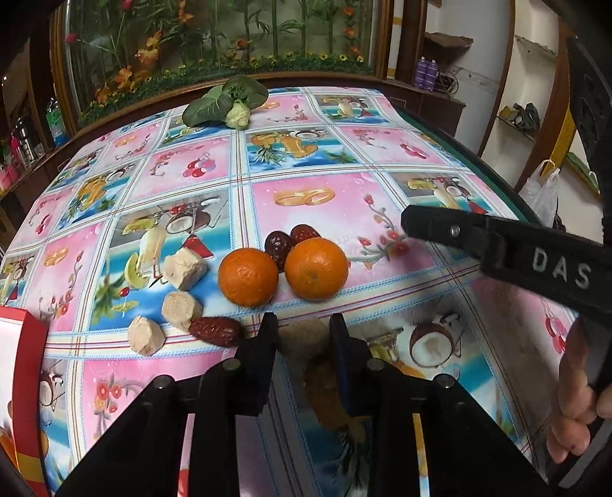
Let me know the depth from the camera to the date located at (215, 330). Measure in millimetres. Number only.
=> 111
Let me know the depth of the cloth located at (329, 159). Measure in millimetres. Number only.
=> 247
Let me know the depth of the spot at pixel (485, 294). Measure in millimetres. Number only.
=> 140
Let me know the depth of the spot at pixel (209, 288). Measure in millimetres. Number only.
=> 141
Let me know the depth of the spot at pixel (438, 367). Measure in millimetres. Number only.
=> 110
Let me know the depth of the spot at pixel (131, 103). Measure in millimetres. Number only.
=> 743
